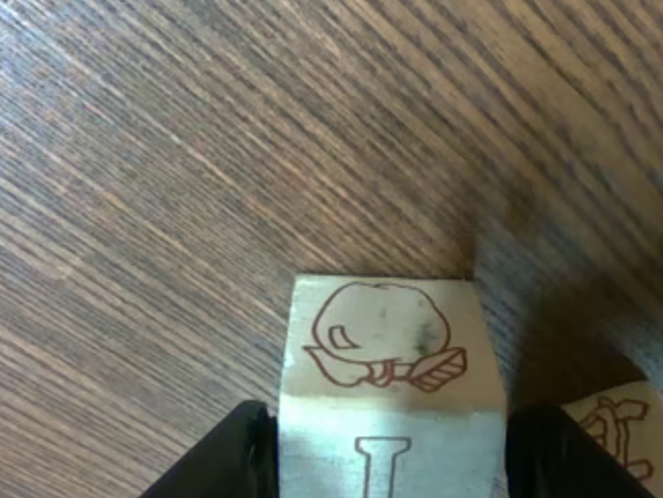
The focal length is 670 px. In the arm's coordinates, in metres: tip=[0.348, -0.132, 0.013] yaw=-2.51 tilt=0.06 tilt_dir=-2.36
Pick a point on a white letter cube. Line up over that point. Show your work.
White letter cube: at (384, 382)
Where the gripper would land: (398, 436)
Error right in the picture ≈ -0.002 m
Error up in the picture ≈ 0.009 m
Picture right, in the arm's axes = (cos(yaw), sin(yaw)) = (cos(-2.51), sin(-2.51)) = (-0.807, -0.590)
Picture up, in the arm's axes = (-sin(yaw), cos(yaw)) = (0.590, -0.807)
Move = error right * picture right + error up * picture up = -0.002 * (-0.807, -0.590) + 0.009 * (0.590, -0.807) = (0.007, -0.006) m
New position = tip + move = (0.348, -0.132) + (0.007, -0.006) = (0.355, -0.138) m
Length of the move = sqrt(0.007^2 + (-0.006)^2) = 0.009 m
Lined up already (within 0.02 m)? 0.009 < 0.02, so yes
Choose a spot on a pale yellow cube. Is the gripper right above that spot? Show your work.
Pale yellow cube: at (645, 443)
Where the gripper would land: (398, 436)
Error right in the picture ≈ 0.044 m
Error up in the picture ≈ -0.015 m
Picture right, in the arm's axes = (cos(yaw), sin(yaw)) = (cos(-2.51), sin(-2.51)) = (-0.807, -0.590)
Picture up, in the arm's axes = (-sin(yaw), cos(yaw)) = (0.590, -0.807)
Move = error right * picture right + error up * picture up = 0.044 * (-0.807, -0.590) + (-0.015) * (0.590, -0.807) = (-0.044, -0.014) m
New position = tip + move = (0.348, -0.132) + (-0.044, -0.014) = (0.304, -0.146) m
Length of the move = sqrt((-0.044)^2 + (-0.014)^2) = 0.046 m
Lined up (within 0.02 m)? 0.046 >= 0.02, so no
